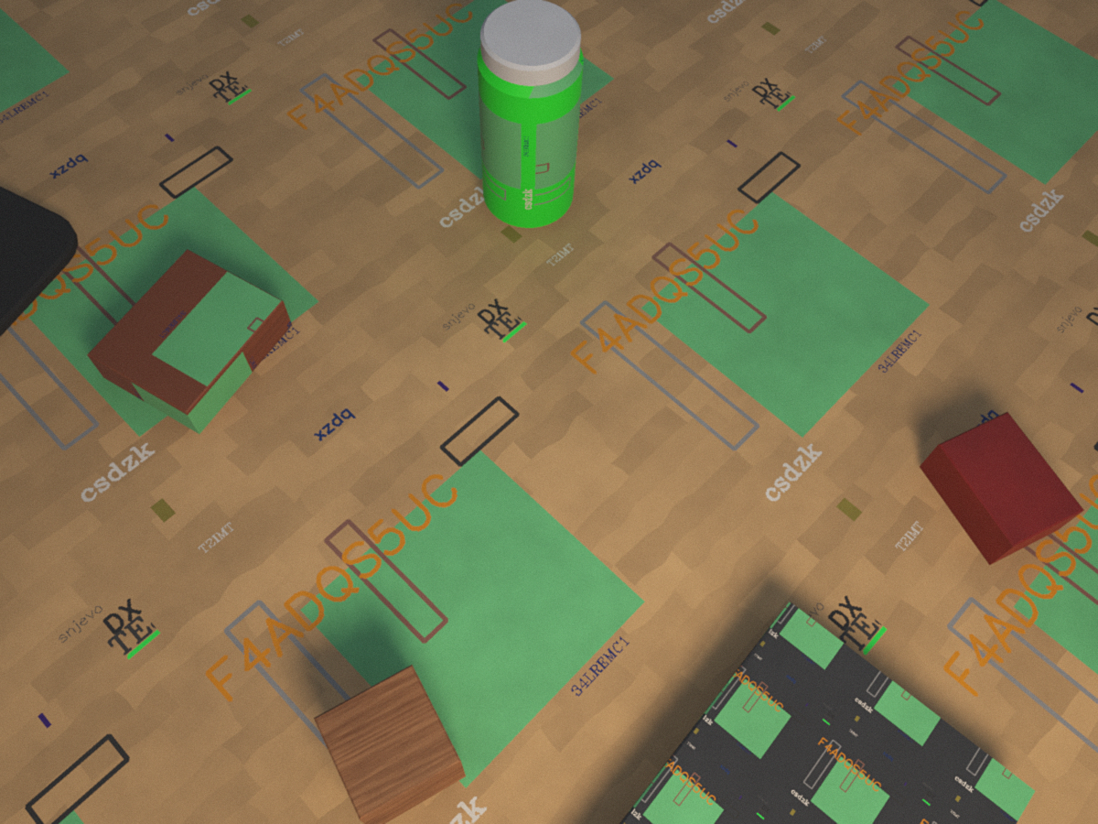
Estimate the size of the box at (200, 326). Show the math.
True size: about 9.6 cm
Opposite edges: (139, 398), (241, 278)
Size in pixels = sqrt((241 - 139)^2 + (398 - 278)^2) = 157 px
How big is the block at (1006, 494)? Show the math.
True size: about 7.2 cm
Opposite edges: (962, 433), (1038, 539)
Size in pixels = sqrt((1038 - 962)^2 + (539 - 433)^2) = 130 px
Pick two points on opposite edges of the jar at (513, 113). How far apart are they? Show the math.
True size: about 6.0 cm
Opposite edges: (479, 113), (578, 113)
Size in pixels = 578 - 479 = 99 px
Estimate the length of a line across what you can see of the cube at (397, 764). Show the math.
True size: about 6.2 cm
Opposite edges: (361, 692), (417, 804)
Size in pixels = sqrt((417 - 361)^2 + (804 - 692)^2) = 125 px
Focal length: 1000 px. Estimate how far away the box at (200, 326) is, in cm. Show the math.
Depth = focal length * true size / size in pixels = 1000 * 9.6 / 157 = 61.1 cm
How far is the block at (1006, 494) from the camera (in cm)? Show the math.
Depth = focal length * true size / size in pixels = 1000 * 7.2 / 130 = 55.4 cm
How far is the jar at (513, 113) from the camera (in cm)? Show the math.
Depth = focal length * true size / size in pixels = 1000 * 6.0 / 99 = 60.6 cm
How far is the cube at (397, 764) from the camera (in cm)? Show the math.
Depth = focal length * true size / size in pixels = 1000 * 6.2 / 125 = 49.6 cm
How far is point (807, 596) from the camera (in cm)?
57.5
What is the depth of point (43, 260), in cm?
65.5
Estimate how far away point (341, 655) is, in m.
0.551
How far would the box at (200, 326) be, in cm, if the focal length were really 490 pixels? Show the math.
Depth = focal length * true size / size in pixels = 490 * 9.6 / 157 = 30.0 cm
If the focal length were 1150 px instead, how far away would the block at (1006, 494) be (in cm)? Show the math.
Depth = focal length * true size / size in pixels = 1150 * 7.2 / 130 = 63.7 cm
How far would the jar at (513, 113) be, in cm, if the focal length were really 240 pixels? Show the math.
Depth = focal length * true size / size in pixels = 240 * 6.0 / 99 = 14.5 cm
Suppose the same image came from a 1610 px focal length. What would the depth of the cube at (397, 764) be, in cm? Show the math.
Depth = focal length * true size / size in pixels = 1610 * 6.2 / 125 = 79.9 cm
